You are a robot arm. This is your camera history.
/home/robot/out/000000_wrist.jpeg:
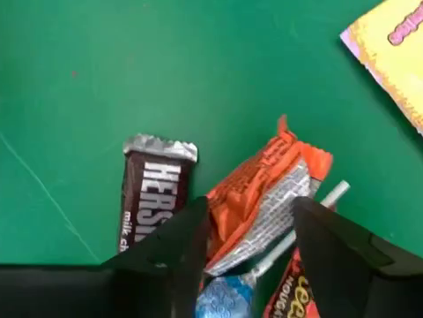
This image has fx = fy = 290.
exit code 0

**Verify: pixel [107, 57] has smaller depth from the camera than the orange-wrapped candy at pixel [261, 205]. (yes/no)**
No

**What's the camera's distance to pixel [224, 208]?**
Maybe 0.108 metres.

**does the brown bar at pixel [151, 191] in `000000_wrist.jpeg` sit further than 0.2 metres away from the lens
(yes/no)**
No

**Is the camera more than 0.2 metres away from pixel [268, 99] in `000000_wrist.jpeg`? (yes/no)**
No

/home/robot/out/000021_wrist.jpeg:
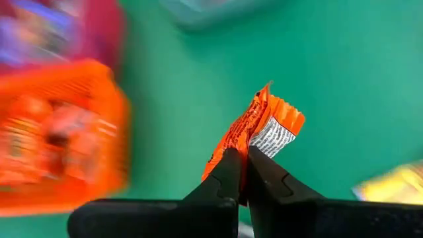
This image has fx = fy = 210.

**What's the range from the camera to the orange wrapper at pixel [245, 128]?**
0.105 metres.

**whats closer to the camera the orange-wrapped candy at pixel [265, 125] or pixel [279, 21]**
The orange-wrapped candy at pixel [265, 125] is closer.

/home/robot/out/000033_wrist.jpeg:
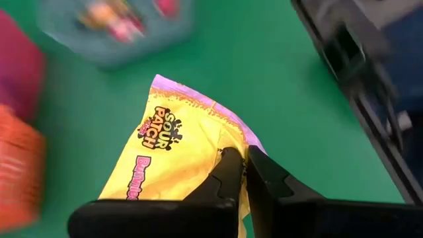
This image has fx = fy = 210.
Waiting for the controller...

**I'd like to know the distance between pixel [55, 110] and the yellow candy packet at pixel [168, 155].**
Somewhere around 0.217 metres.

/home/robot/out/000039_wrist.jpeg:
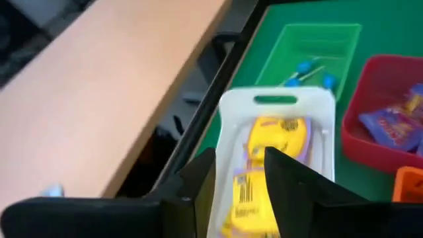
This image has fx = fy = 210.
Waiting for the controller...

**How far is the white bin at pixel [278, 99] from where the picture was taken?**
Approximately 0.287 metres.

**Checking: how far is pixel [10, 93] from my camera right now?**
Depth: 0.697 metres.

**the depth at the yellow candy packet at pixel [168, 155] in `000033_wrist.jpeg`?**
It's about 0.106 metres away.

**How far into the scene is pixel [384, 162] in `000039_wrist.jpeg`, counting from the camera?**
0.225 metres.

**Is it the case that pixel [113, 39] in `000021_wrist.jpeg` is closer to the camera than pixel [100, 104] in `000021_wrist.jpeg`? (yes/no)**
No

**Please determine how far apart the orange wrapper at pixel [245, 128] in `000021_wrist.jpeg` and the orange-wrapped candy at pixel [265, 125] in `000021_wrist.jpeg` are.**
approx 0.011 metres

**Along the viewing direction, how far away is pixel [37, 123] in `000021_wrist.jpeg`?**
It's 0.201 metres away.

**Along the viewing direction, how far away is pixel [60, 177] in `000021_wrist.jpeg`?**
It's roughly 0.198 metres from the lens.

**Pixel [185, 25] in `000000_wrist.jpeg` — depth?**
Maybe 0.127 metres.

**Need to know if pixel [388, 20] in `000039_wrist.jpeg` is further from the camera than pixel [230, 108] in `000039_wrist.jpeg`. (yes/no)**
Yes

